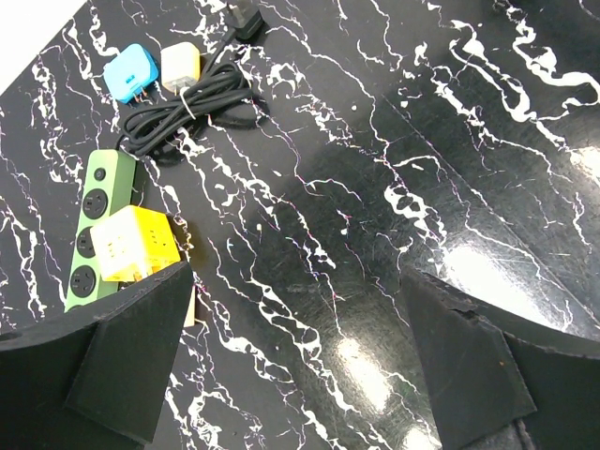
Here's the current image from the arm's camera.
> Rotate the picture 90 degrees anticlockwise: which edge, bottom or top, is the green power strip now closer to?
bottom
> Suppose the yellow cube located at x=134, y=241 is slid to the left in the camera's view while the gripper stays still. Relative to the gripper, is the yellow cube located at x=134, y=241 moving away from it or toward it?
away from it
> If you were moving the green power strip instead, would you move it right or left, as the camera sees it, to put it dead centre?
right
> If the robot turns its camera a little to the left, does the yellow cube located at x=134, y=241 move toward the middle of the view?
yes
